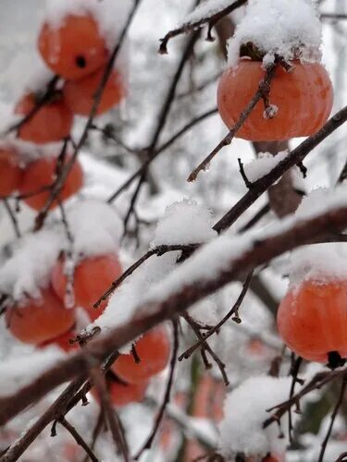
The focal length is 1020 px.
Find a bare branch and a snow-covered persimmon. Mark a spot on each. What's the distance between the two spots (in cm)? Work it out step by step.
Bare branch: pixel (240, 122), depth ≈ 53.4 cm
Snow-covered persimmon: pixel (285, 94), depth ≈ 58.1 cm
Gap in the image plane ≈ 3.6 cm
Depth gap = 58.1 - 53.4 = 4.7 cm
Distance = √(gap in the image plane² + depth gap²) = √(3.6² + 4.7²) = 5.9 cm
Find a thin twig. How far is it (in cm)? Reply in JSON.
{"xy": [166, 392], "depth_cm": 79.1}
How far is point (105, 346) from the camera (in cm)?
40.4
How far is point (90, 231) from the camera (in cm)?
87.9
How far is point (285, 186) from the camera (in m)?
0.822
